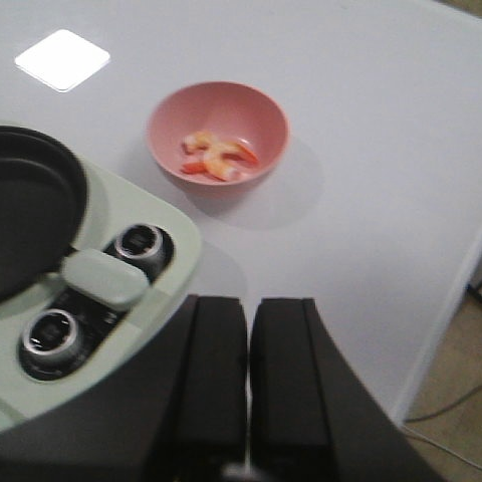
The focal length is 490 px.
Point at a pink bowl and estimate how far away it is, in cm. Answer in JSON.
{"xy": [229, 109], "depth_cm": 50.9}
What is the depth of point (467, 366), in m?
1.213
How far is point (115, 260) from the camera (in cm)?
33.1
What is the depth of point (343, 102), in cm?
57.5
